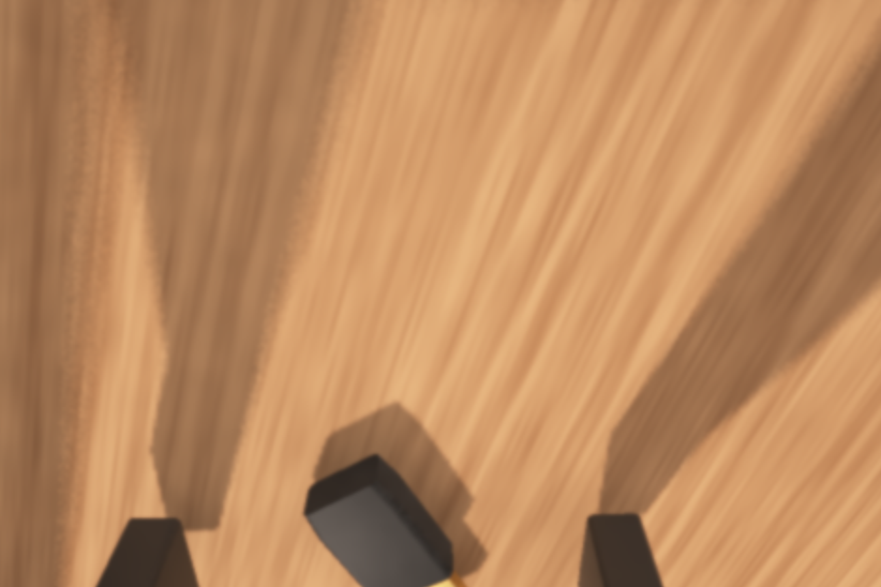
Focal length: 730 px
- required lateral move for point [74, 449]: left
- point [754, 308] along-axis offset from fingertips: 12 millimetres
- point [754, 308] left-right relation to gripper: right
